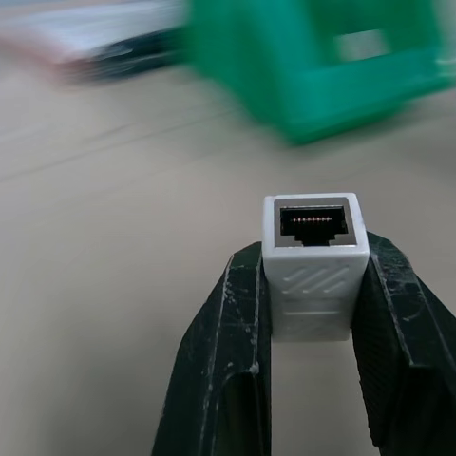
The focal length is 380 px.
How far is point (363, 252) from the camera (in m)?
0.07
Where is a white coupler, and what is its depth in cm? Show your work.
Pixel: (313, 275)
Edges: (264, 268), (367, 266)
Span in the image = sqrt((367 - 264)^2 + (268 - 266)^2) = 103 px
Real span: about 2.0 cm
Depth = focal length * real span / span in the image = 380 * 2.0 / 103 = 7.4 cm
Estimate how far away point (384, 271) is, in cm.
7.2
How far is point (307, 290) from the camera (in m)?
0.08
